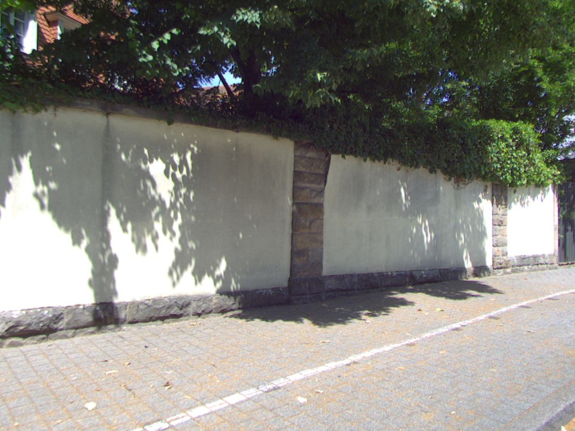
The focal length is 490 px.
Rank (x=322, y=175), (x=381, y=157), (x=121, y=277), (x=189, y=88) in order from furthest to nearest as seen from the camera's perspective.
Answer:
(x=381, y=157) → (x=322, y=175) → (x=189, y=88) → (x=121, y=277)

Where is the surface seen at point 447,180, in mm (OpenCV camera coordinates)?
(2986, -629, 9328)

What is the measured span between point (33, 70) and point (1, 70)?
0.44m

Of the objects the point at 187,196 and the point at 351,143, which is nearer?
the point at 187,196

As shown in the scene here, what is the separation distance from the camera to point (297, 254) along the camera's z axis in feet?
22.7

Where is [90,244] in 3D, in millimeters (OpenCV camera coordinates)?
(-2115, 295, 5125)

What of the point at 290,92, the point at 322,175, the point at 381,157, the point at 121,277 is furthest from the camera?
the point at 381,157

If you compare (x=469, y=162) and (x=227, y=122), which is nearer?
(x=227, y=122)

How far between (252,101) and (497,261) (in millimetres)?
6111

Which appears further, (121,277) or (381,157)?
(381,157)

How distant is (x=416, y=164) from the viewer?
8.55 metres

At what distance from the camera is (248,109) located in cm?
723

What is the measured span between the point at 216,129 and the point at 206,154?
36 centimetres

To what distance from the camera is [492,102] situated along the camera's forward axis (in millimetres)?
13276

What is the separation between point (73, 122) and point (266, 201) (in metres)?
2.68

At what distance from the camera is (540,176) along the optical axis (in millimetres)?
11314

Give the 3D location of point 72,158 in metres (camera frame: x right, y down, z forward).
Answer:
(-2.27, -0.58, 4.99)

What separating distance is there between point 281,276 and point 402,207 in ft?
9.22

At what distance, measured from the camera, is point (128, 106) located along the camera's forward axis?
5.31 m

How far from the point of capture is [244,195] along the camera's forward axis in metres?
6.41

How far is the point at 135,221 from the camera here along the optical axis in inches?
214

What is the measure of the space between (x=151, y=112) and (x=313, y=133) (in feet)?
8.04

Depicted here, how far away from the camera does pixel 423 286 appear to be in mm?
8376
